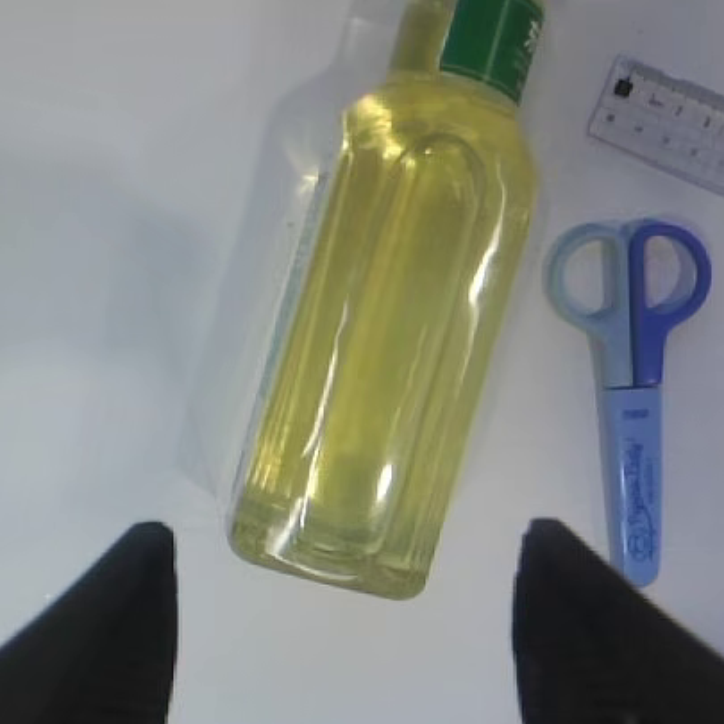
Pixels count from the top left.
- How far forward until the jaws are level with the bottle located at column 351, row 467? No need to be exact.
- 11 cm forward.
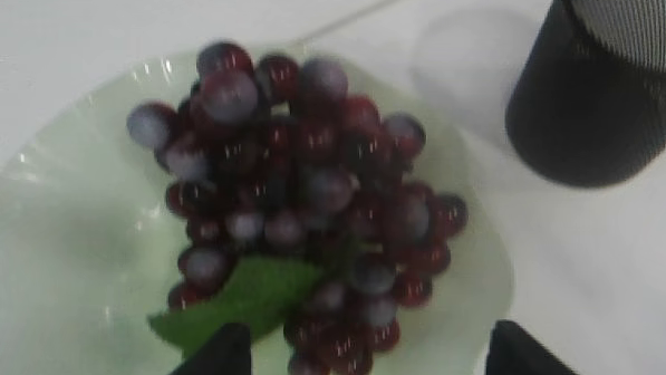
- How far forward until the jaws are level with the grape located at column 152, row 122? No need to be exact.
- 10 cm forward.
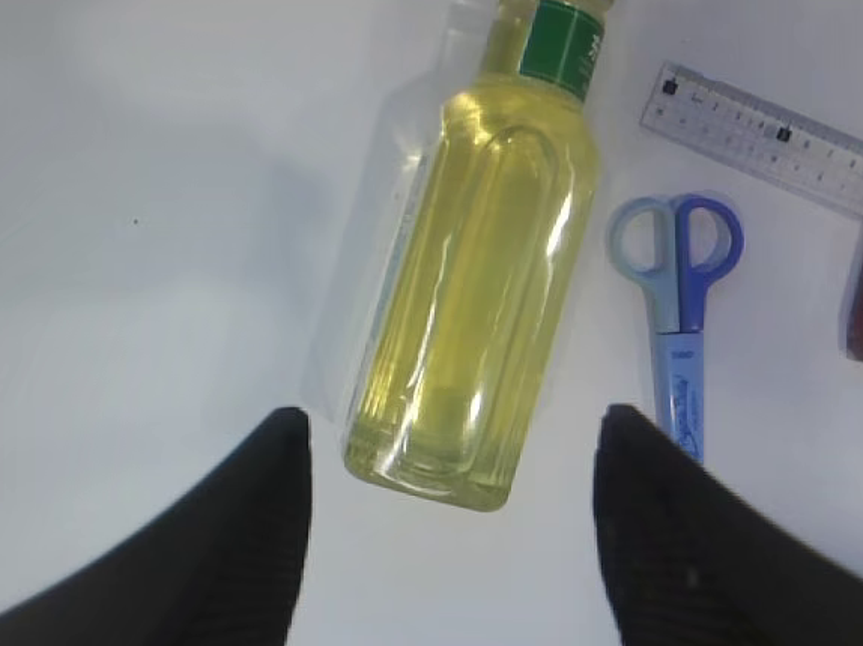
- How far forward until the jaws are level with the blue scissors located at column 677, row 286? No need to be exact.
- 18 cm forward.
